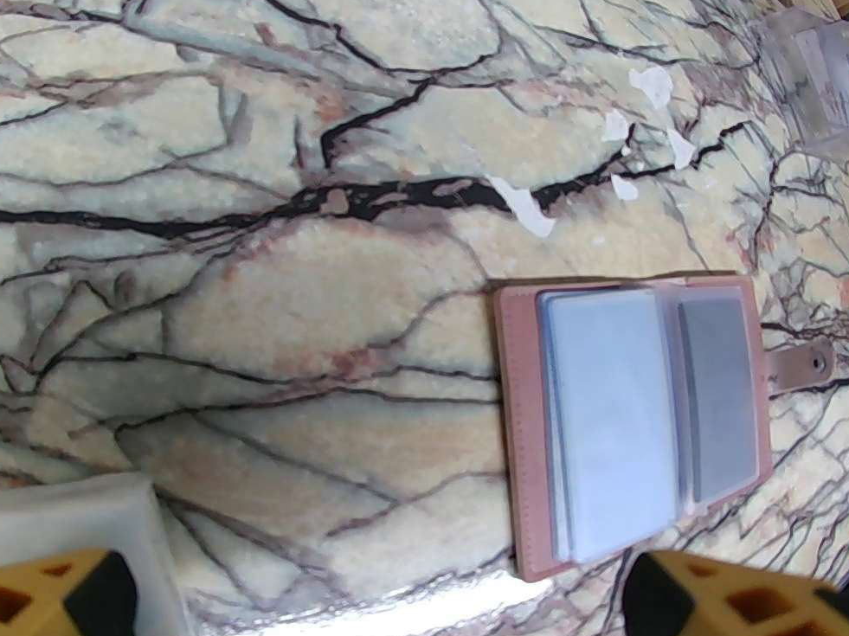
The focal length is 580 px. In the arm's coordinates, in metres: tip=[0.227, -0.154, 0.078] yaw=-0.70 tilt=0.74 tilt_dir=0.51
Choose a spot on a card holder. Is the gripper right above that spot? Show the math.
Card holder: pixel (521, 435)
Going straight down, the gripper lands at: (274, 513)
Error right in the image ≈ 0.080 m
Error up in the image ≈ 0.022 m
Image right, in the arm's axes = (cos(yaw), sin(yaw)) = (cos(-0.70), sin(-0.70)) = (0.765, -0.644)
Image up, in the arm's axes = (-sin(yaw), cos(yaw)) = (0.644, 0.765)
Move = error right × image right + error up × image up = 0.080 × (0.765, -0.644) + 0.022 × (0.644, 0.765) = (0.075, -0.035) m
Goal = tip + move = (0.227, -0.154) + (0.075, -0.035) = (0.302, -0.189) m
Length of the move = √(0.075² + (-0.035)²) = 0.083 m
Lined up (within 0.02 m)? 0.083 ≥ 0.02, so no
